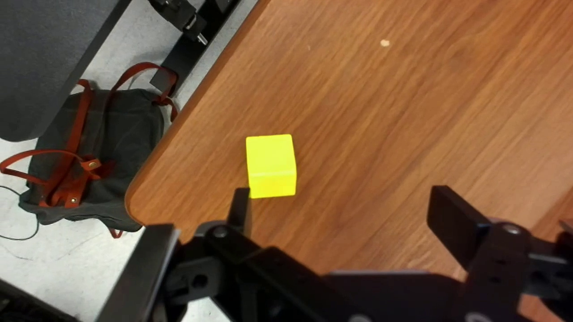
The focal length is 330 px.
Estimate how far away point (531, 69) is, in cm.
21.8
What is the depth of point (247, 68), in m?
0.206
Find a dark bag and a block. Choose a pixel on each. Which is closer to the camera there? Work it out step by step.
Dark bag: pixel (98, 141), depth ≈ 72.3 cm
Block: pixel (271, 163), depth ≈ 19.7 cm
Depths: 19.7 < 72.3
Closer: block
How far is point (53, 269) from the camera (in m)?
0.969
